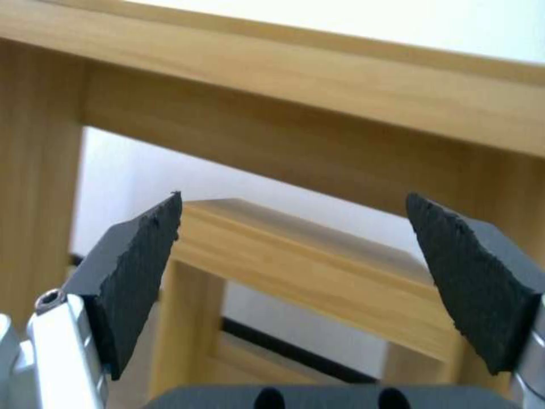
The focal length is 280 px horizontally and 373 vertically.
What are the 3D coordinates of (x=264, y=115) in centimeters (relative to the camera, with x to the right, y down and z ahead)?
(-2.6, -19.2, 80.1)

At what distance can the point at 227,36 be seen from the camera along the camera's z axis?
48.5cm

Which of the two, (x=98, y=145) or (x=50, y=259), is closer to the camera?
(x=50, y=259)

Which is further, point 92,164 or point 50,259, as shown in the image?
point 92,164

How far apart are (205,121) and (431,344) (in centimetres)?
71.3

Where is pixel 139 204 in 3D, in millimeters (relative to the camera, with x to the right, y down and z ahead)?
(-618, 1, 1272)

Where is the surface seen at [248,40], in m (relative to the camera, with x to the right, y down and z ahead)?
(-0.043, -0.214, 0.480)

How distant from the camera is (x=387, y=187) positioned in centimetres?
74.0

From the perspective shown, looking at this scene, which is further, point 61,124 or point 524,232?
point 61,124

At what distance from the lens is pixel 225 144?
840 millimetres

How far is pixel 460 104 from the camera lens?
414 millimetres

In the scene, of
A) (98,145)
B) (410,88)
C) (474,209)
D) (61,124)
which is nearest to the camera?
(410,88)

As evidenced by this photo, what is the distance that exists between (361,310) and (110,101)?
36.09 inches

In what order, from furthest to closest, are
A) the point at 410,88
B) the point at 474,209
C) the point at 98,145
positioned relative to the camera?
the point at 98,145 → the point at 474,209 → the point at 410,88

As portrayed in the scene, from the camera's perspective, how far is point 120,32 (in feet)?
1.73

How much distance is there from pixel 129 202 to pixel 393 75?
48.03 inches

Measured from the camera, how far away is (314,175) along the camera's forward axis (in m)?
0.78

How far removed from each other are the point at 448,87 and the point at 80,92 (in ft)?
3.48

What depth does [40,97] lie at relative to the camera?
0.81 metres

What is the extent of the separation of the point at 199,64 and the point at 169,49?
64 millimetres

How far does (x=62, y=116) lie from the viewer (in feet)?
2.90

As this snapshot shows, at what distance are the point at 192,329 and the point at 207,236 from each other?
0.26 meters

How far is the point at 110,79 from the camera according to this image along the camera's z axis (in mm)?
914
